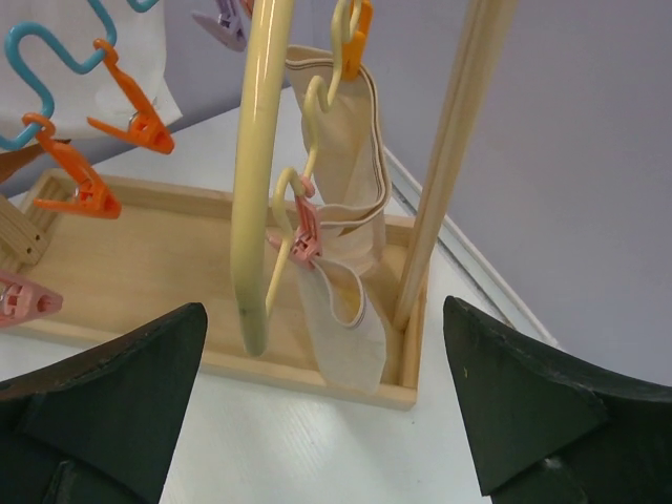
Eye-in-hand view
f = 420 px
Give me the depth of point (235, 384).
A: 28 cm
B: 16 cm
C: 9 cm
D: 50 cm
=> D: 50 cm
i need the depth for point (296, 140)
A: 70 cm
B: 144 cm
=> A: 70 cm
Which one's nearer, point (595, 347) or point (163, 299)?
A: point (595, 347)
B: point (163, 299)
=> A: point (595, 347)
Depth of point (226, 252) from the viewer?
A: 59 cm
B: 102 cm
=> A: 59 cm
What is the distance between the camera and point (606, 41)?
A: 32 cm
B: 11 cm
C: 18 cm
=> A: 32 cm
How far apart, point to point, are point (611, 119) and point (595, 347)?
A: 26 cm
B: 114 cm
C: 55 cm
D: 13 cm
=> A: 26 cm
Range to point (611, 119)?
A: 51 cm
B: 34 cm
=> B: 34 cm
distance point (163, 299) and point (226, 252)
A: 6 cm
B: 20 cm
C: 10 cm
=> C: 10 cm
